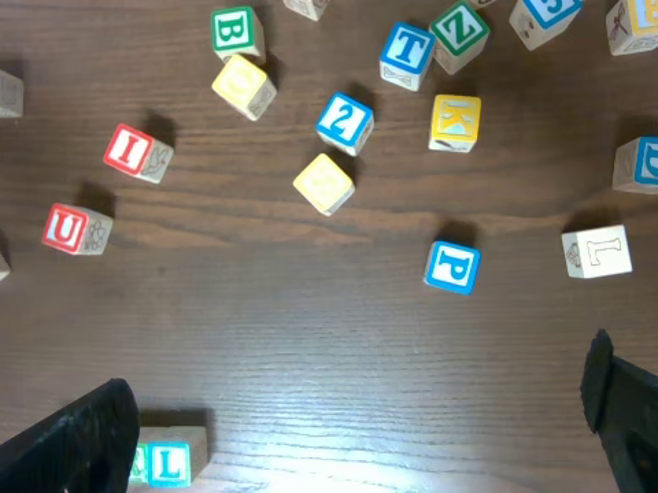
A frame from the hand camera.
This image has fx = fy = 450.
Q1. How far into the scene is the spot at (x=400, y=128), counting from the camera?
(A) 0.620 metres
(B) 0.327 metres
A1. (B)

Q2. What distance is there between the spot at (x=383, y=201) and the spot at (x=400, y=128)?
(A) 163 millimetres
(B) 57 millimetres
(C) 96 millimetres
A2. (B)

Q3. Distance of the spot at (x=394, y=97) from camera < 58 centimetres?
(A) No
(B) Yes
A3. (B)

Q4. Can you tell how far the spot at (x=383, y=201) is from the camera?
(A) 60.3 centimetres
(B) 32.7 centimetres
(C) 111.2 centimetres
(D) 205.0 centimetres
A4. (B)

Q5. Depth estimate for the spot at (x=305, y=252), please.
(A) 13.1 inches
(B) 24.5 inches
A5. (A)

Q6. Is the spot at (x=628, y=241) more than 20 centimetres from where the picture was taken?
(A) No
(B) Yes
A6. (B)

